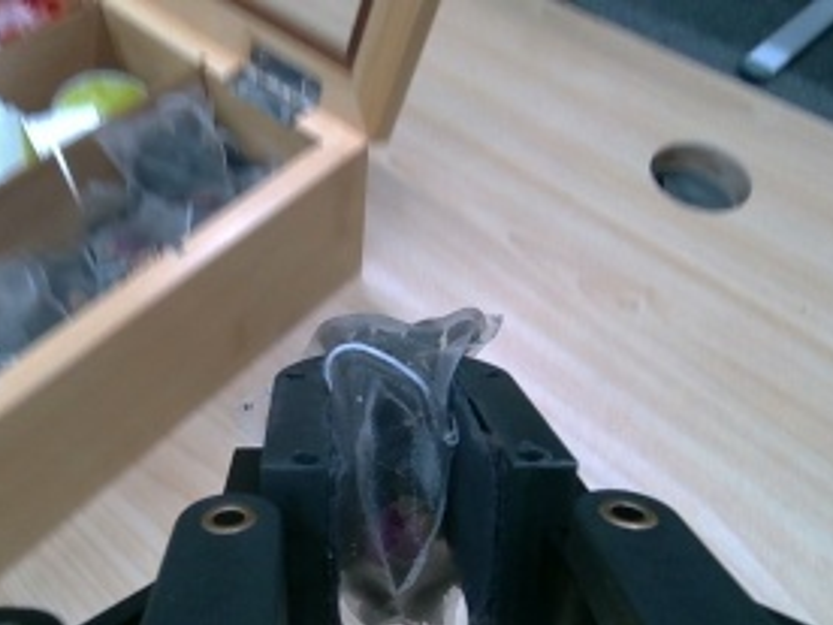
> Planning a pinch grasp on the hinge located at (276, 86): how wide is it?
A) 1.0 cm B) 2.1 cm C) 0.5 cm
B
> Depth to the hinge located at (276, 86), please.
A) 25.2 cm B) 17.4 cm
A
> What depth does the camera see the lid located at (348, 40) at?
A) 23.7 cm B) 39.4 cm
A
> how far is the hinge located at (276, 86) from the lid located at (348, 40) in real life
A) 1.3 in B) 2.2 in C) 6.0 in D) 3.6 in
A
